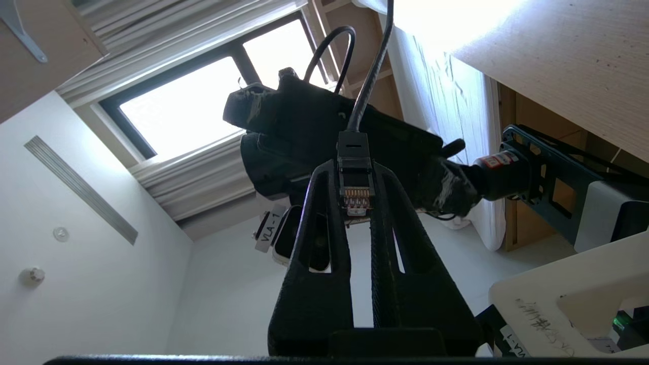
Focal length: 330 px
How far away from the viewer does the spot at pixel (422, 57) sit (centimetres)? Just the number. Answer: 176.7
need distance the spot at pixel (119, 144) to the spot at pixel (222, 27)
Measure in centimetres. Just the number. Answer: 118.2
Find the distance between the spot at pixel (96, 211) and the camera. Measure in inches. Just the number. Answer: 79.0
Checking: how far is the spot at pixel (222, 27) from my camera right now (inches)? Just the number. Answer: 81.2
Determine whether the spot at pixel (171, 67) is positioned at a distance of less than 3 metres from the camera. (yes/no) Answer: yes
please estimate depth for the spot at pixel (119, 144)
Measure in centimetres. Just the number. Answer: 242.6
